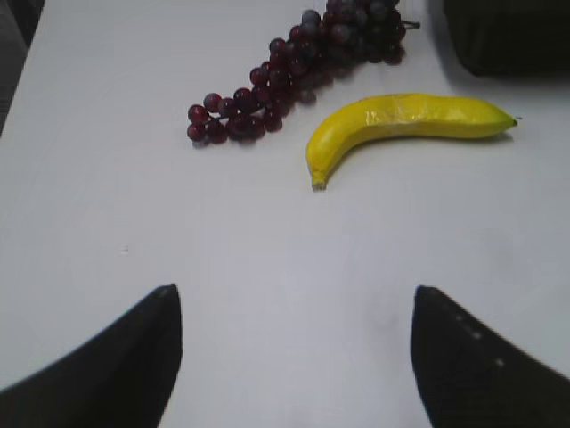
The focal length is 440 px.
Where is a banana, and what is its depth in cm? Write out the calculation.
Position in the image: (405, 125)
Endpoints: (306, 155), (485, 100)
Apparent span = sqrt((485 - 306)**2 + (155 - 100)**2) = 187 px
Actual span ~ 15.6 cm
Depth = focal length * actual span / apparent span = 440 * 15.6 / 187 = 36.7 cm
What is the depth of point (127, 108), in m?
0.445
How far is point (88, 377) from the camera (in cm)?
7.5
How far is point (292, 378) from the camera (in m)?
0.296
